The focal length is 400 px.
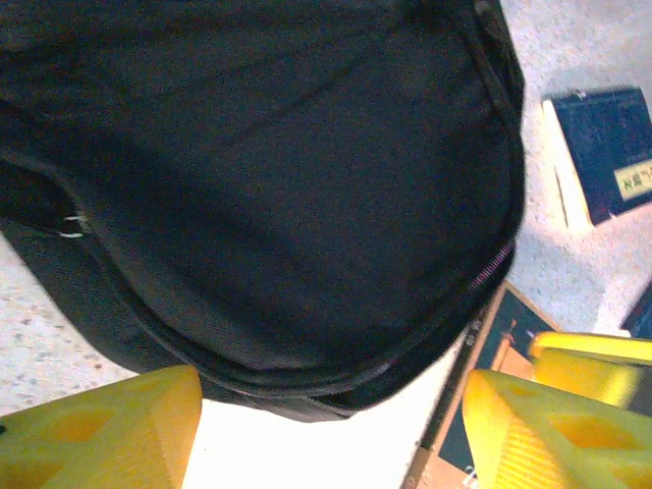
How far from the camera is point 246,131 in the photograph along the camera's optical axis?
0.210 meters

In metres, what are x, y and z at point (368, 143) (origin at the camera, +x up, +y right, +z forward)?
(0.060, 0.025, 0.238)

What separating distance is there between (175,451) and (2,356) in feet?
0.494

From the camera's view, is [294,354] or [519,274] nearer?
[294,354]

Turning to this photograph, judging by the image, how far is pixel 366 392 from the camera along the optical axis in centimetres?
17.3

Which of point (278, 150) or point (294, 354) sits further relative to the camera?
point (278, 150)

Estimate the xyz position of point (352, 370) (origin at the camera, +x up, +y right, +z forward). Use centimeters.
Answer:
(-5.4, 1.1, 16.8)

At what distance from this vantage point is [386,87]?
0.817 feet

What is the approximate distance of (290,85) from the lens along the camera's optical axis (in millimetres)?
222

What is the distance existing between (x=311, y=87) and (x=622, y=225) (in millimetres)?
410

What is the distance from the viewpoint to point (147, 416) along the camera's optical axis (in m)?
0.069

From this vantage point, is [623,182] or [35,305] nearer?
[35,305]

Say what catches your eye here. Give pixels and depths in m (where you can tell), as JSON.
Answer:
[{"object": "small metal ring", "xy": [69, 226]}, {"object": "bag", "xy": [265, 173], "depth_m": 0.210}]

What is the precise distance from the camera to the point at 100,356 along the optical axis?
19.6cm

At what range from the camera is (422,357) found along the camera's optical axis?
194mm

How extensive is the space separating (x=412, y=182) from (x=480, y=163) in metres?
0.052

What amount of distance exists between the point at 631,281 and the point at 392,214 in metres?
0.381

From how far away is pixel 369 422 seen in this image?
0.269m
